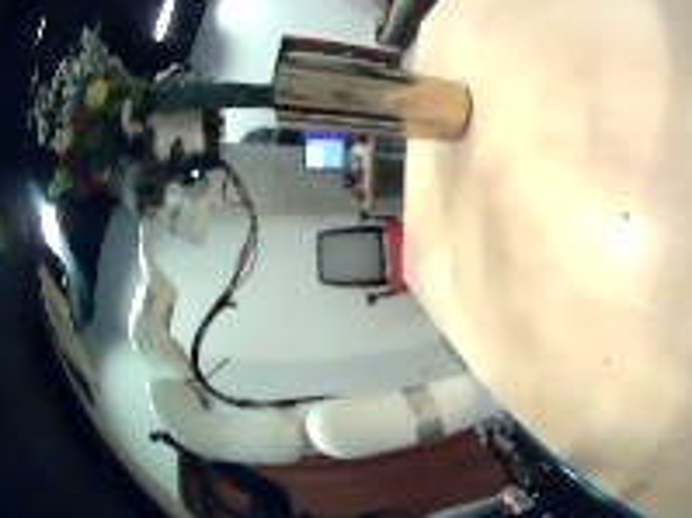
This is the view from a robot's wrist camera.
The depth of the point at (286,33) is 125 inches.
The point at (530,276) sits 9 inches from the camera.
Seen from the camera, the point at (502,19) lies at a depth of 8 inches.
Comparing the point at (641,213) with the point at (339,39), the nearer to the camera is the point at (641,213).
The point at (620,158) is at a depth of 4 inches.
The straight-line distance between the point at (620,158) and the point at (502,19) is 11 inches.
